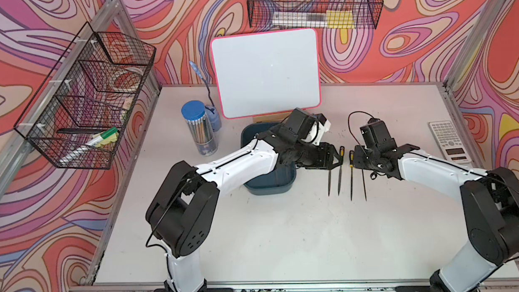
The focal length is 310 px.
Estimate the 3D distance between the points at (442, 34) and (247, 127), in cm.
76.3
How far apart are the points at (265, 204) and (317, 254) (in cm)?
20.8
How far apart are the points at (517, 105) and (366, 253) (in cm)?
61.1
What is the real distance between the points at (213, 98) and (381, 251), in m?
0.690
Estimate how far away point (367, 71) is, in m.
1.221
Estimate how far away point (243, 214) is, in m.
0.913
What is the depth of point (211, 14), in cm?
103.0
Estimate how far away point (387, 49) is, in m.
1.148
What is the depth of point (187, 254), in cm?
49.7
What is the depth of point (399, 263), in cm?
81.4
